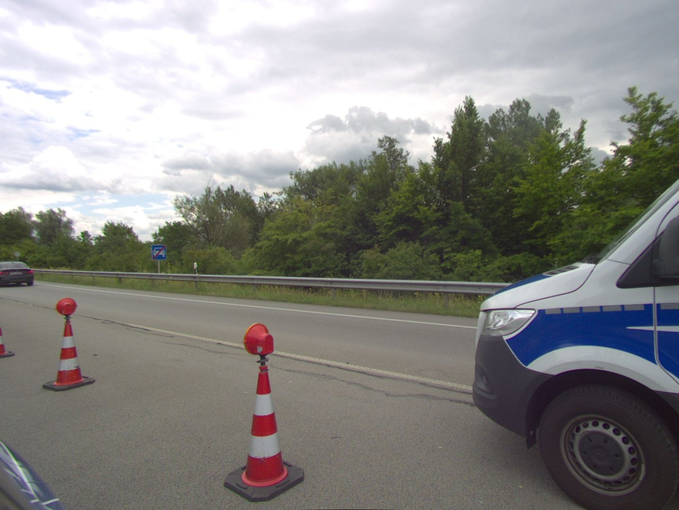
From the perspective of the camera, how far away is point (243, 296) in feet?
51.5

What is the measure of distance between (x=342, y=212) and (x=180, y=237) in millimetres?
34529

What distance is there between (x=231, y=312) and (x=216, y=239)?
40.0 metres

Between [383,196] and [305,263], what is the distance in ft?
17.8

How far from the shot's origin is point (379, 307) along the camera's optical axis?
39.3ft

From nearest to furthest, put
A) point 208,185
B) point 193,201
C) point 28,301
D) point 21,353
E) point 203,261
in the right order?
point 21,353, point 28,301, point 203,261, point 193,201, point 208,185

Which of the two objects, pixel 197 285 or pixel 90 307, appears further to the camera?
pixel 197 285

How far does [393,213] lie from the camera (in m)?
18.5

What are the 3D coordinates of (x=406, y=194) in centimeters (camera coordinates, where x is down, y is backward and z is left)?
(-252, -1817, -290)

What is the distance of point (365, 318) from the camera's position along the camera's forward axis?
10192 mm

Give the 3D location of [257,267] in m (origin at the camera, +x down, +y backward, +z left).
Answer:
(0.70, -23.63, 4.54)

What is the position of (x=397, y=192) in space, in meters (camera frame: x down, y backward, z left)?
(-2.86, -19.96, -2.74)

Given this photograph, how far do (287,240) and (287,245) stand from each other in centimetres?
26

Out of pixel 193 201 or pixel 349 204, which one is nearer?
pixel 349 204

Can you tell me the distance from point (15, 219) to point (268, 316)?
8572 cm

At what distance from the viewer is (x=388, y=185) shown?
21.8 meters

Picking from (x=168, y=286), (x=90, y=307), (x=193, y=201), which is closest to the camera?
(x=90, y=307)

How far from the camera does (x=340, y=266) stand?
1926 centimetres

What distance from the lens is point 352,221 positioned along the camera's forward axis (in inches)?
858

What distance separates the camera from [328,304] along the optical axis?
1312cm

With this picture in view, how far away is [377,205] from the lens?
71.2 ft

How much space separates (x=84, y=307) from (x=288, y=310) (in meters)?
7.34
